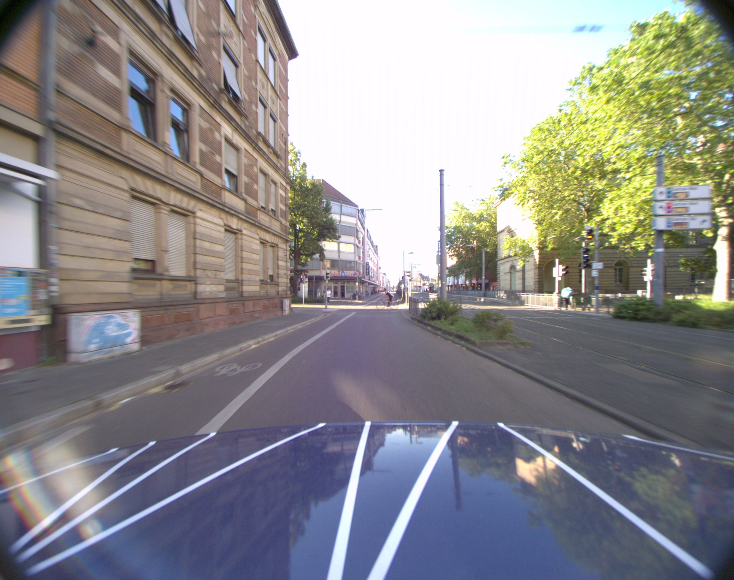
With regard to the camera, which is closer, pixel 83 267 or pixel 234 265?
pixel 83 267

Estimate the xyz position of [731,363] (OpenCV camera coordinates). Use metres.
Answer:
(8.00, 1.55, 5.67)

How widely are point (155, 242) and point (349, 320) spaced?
885 centimetres

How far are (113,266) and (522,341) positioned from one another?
1128 cm

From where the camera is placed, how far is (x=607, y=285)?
3122 cm

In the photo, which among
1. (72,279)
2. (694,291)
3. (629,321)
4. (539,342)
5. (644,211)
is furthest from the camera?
(694,291)

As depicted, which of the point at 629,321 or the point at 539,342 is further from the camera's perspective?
the point at 629,321

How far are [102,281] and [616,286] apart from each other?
44747 mm

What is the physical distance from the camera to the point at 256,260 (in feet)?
41.6

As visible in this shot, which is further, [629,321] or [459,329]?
[629,321]

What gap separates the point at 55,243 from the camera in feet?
17.0

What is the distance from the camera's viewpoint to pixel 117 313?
6.21m

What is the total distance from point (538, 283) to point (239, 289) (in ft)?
110

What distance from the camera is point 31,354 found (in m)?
4.81

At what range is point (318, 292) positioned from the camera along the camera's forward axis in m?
32.5

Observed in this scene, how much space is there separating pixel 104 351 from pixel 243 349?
9.02 ft

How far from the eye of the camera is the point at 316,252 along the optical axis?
36.1 meters

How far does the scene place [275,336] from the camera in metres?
9.15

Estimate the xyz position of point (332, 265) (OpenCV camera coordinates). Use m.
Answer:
(-5.93, -4.44, 42.12)

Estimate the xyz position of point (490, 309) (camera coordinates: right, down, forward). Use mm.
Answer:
(9759, 1356, 20642)

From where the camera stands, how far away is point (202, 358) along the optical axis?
248 inches

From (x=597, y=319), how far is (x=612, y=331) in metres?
4.65

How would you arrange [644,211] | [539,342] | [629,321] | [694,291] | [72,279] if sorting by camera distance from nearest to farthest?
[72,279], [539,342], [629,321], [644,211], [694,291]
